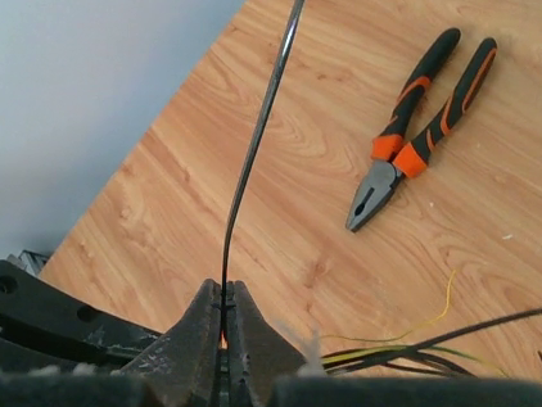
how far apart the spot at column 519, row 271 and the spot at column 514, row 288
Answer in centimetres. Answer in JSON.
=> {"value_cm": 1.3}
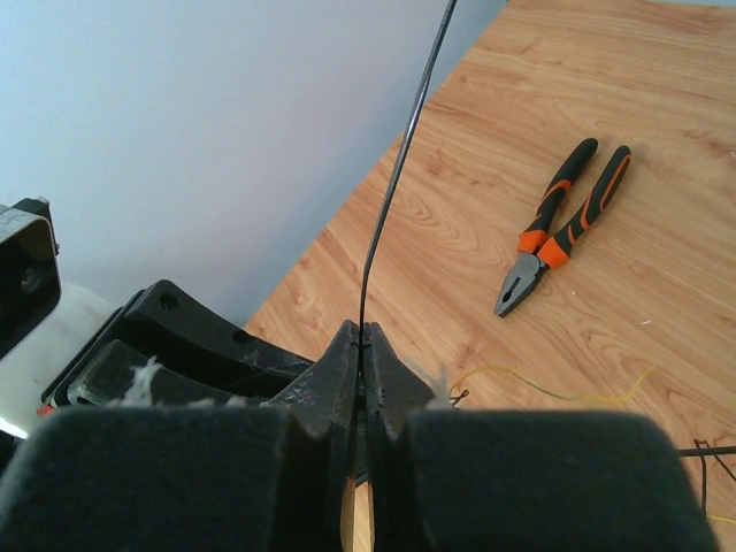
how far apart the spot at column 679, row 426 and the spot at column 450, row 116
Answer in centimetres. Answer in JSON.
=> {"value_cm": 44.7}
